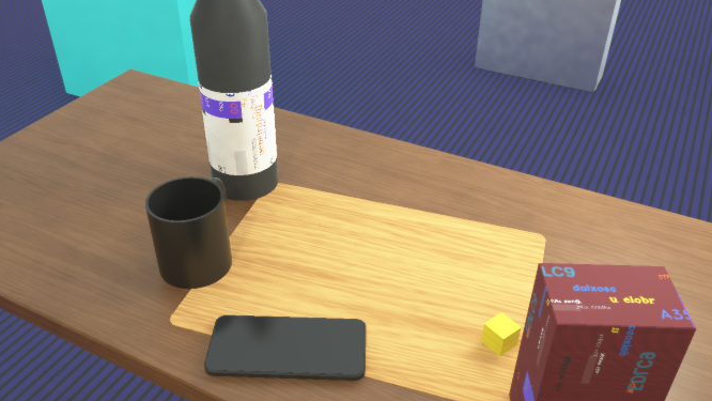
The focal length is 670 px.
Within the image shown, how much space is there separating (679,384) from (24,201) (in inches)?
30.99

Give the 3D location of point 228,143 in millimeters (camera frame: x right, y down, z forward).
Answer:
(-156, -69, 820)

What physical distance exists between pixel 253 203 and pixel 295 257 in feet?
0.398

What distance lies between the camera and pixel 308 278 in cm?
75.4

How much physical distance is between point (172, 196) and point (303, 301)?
18.9 cm

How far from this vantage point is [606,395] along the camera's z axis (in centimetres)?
52.6

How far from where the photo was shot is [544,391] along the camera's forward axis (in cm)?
52.6

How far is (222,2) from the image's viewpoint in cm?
72.8

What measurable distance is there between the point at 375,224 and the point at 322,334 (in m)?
0.198

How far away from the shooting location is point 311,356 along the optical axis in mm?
654

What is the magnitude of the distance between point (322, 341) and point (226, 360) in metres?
0.095

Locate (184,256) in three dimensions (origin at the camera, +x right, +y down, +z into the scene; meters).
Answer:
(-0.182, 0.059, 0.710)

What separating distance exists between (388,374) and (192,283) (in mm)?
239

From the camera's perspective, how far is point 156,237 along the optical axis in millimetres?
709

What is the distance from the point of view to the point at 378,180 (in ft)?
2.996

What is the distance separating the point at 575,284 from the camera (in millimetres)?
514

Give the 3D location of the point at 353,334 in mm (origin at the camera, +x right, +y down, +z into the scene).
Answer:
(-3, 134, 678)

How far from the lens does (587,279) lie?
0.519 metres
